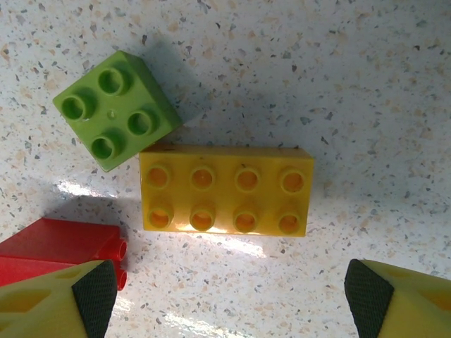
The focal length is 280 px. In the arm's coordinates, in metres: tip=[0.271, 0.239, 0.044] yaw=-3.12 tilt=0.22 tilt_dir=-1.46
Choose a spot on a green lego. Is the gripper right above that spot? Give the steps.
Green lego: pixel (116, 108)
Where the gripper would land: (231, 228)
Error right in the picture ≈ -0.039 m
Error up in the picture ≈ 0.055 m
Picture right, in the arm's axes = (cos(yaw), sin(yaw)) = (cos(-3.12), sin(-3.12)) = (-1.000, -0.022)
Picture up, in the arm's axes = (-sin(yaw), cos(yaw)) = (0.022, -1.000)
Move = error right × picture right + error up × picture up = -0.039 × (-1.000, -0.022) + 0.055 × (0.022, -1.000) = (0.040, -0.054) m
Target = tip + move = (0.271, 0.239) + (0.040, -0.054) = (0.311, 0.185) m
Length of the move = √(0.040² + (-0.054)²) = 0.067 m
Lined up (within 0.02 m)? 0.067 ≥ 0.02, so no
